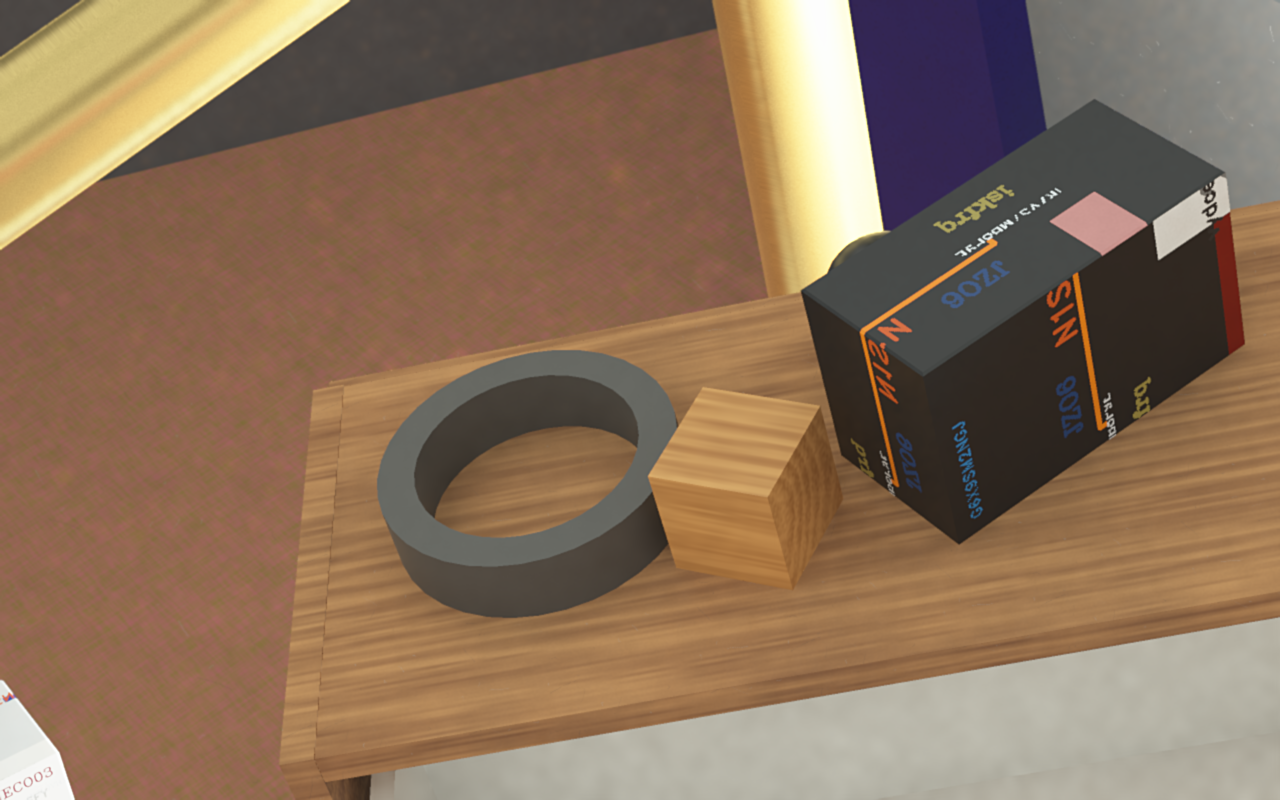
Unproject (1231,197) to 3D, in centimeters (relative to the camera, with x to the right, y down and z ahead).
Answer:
(34.4, -11.8, 165.5)

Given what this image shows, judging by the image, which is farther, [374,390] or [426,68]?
[426,68]

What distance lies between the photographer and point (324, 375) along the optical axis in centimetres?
324.0

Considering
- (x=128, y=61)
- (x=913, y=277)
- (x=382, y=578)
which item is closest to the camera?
(x=913, y=277)

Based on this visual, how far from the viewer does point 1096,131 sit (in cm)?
91.0

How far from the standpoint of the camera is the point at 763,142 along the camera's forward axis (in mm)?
1303

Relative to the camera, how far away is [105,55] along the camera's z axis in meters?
1.101

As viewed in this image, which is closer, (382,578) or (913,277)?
(913,277)

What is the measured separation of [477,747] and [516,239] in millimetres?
2480

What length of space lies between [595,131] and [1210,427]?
102.21 inches

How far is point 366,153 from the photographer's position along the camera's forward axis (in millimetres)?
3544

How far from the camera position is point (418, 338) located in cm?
325.1

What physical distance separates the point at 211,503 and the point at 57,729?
329 mm

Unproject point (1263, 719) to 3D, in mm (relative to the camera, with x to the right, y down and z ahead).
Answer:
(210, 107, 958)

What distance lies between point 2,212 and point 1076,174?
0.436 m

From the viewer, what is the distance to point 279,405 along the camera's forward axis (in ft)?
10.559

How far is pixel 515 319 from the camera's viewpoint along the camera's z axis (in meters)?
3.236

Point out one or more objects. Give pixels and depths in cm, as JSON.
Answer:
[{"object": "box", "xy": [1027, 317], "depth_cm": 86.0}]
